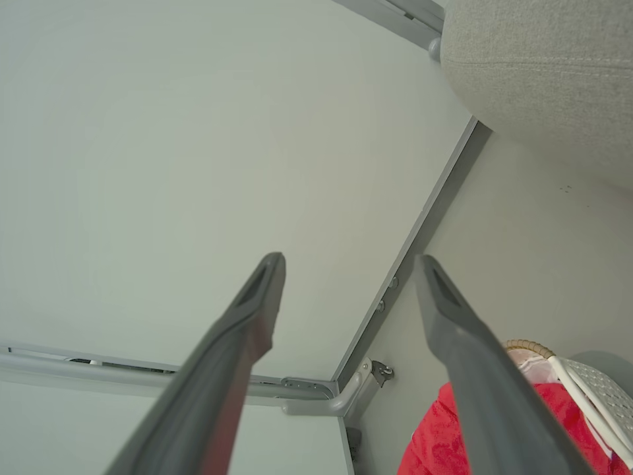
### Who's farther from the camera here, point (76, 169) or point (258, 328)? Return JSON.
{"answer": "point (76, 169)"}

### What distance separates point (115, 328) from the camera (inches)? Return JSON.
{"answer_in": 34.4}

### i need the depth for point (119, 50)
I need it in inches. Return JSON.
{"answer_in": 23.6}

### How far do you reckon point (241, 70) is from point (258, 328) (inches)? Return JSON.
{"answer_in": 26.1}

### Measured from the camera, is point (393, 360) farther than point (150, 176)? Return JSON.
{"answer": true}

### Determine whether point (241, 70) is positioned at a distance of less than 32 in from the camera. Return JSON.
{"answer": true}

